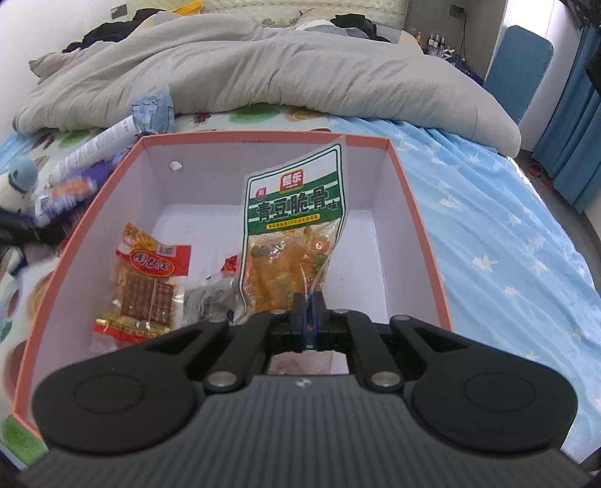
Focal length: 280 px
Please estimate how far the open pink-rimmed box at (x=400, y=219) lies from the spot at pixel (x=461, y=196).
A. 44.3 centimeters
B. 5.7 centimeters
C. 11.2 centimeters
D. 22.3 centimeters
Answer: D. 22.3 centimeters
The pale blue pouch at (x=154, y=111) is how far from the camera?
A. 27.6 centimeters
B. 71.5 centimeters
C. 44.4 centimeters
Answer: C. 44.4 centimeters
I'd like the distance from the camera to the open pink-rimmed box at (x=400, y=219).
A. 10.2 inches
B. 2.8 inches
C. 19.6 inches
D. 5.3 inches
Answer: A. 10.2 inches
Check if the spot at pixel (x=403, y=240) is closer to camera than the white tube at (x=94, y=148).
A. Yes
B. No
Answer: A. Yes
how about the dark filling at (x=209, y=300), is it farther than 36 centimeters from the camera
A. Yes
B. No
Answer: B. No
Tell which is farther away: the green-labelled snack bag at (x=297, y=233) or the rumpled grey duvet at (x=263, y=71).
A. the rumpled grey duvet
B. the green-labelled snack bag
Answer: A. the rumpled grey duvet
